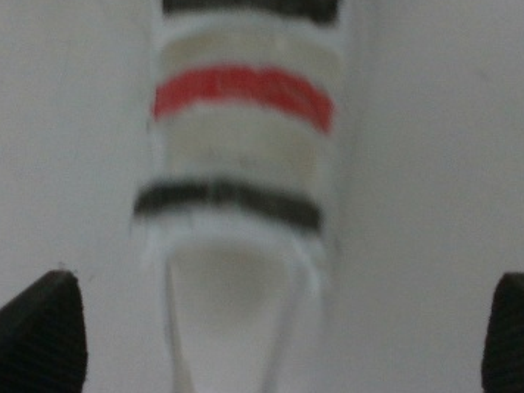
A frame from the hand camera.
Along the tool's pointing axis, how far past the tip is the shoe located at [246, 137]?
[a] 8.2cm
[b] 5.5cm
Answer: b
